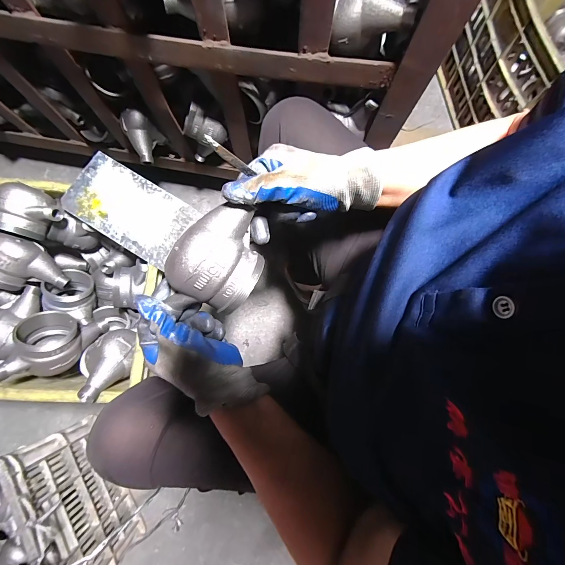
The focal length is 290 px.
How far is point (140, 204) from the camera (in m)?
0.503
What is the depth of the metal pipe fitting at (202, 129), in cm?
59.6
